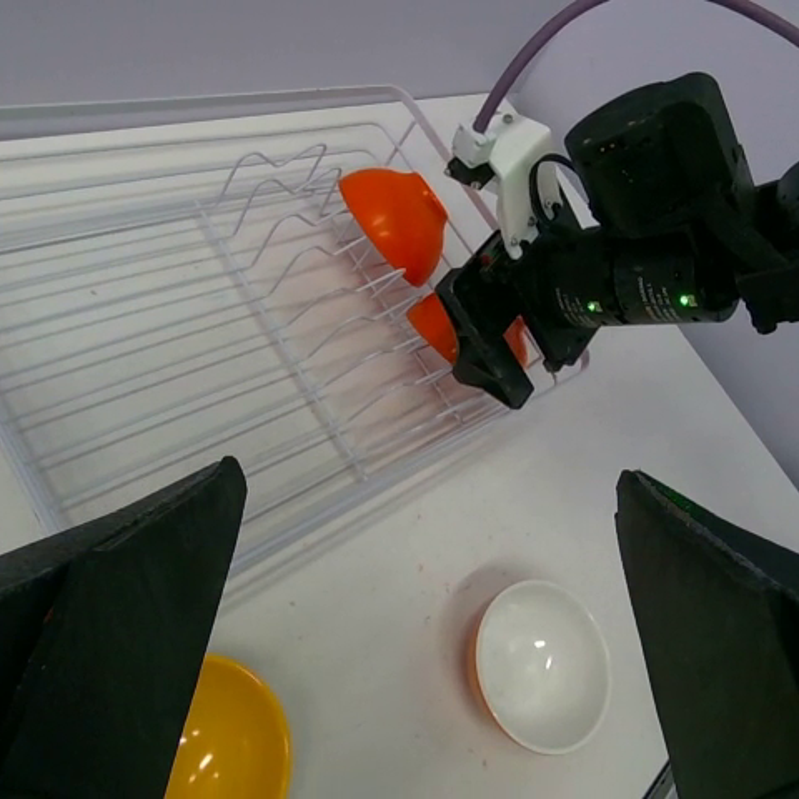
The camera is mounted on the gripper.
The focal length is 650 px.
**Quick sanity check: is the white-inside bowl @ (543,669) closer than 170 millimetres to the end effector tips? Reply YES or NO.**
NO

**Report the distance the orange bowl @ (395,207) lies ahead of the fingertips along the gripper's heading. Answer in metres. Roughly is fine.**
0.37 metres

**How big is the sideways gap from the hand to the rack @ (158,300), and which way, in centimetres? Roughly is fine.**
Left 22 centimetres

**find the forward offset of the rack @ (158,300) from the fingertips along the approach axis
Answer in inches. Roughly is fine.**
12 inches

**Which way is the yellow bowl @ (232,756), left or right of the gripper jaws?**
Left

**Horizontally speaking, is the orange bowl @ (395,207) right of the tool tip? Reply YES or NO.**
NO

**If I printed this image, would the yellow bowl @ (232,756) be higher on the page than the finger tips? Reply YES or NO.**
NO

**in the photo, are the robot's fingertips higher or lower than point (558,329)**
Lower

